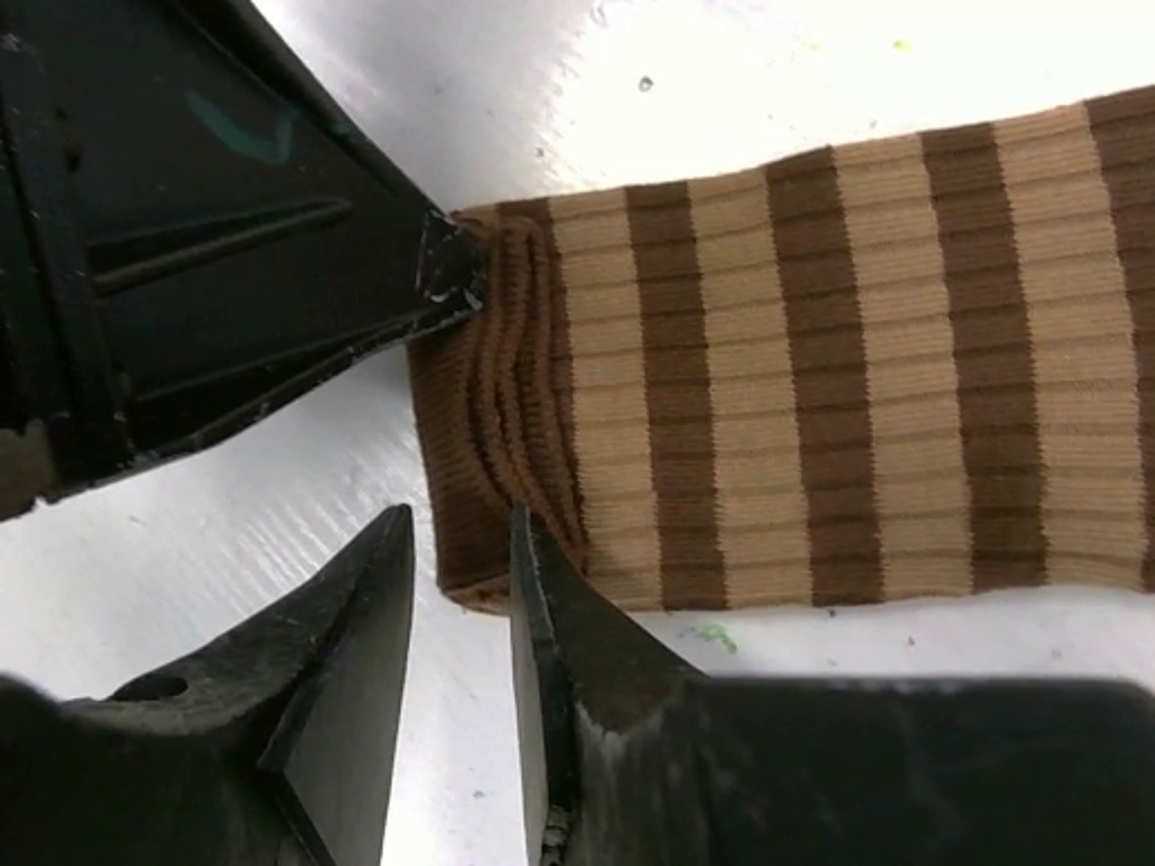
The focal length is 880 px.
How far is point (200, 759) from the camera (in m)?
0.049
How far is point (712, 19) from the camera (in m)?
0.158
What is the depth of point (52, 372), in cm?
9.2
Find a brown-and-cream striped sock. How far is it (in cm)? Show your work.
Pixel: (883, 370)
Edge pixels: (797, 156), (814, 603)
Size in the image = √((814 − 797)² + (603 − 156)²) = 447 px
Physical size ≈ 7.8 cm
Distance from the camera = focal length × physical size / size in the image = 880 × 7.8 / 447 = 15.4 cm
